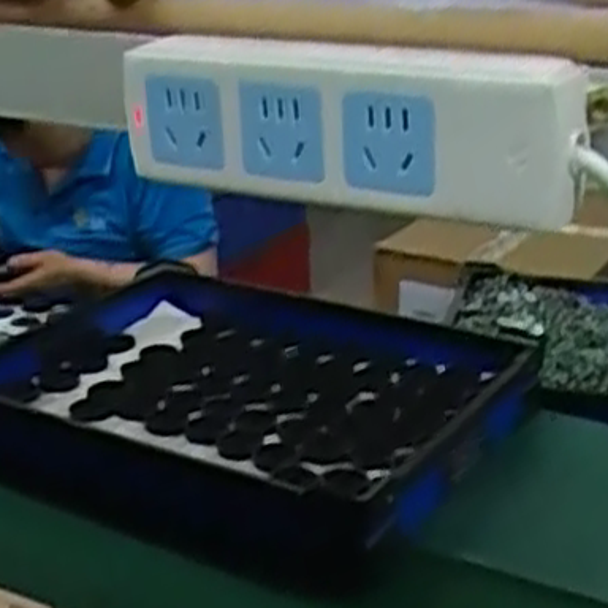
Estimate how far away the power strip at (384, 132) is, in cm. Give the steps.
Endpoints: (125, 94), (584, 135)
True span: about 15.8 cm
Span in pixels = sqrt((584 - 125)^2 + (135 - 94)^2) = 461 px
Focal length: about 1110 px
Depth = focal length * true span / span in pixels = 1110 * 15.8 / 461 = 38.0 cm
